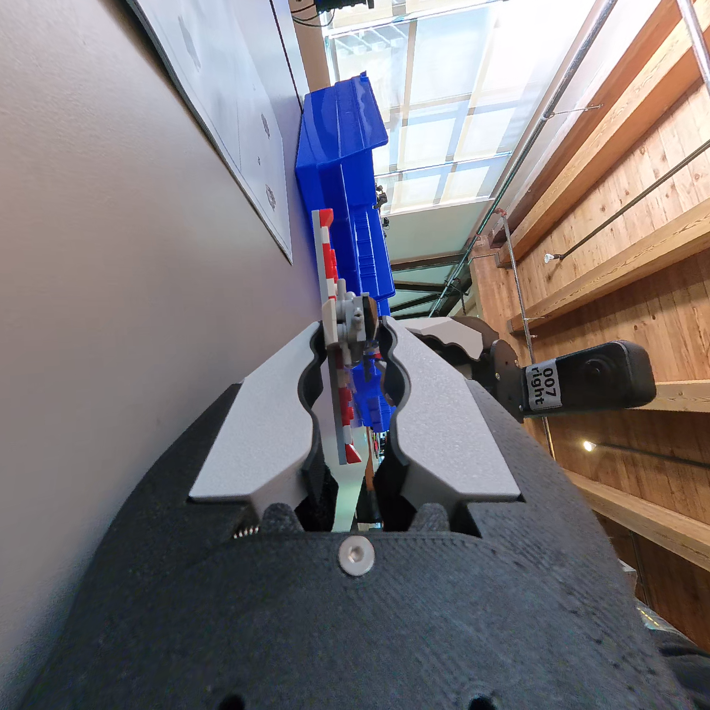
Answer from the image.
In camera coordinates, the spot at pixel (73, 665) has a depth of 4 centimeters.
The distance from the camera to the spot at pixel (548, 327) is 445 centimeters.
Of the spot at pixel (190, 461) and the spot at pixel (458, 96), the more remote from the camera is the spot at pixel (458, 96).
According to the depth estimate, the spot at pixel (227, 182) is 15 centimeters from the camera.
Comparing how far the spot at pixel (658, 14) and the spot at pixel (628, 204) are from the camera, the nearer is the spot at pixel (658, 14).
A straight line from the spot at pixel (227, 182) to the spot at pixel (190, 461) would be 14 centimeters long.
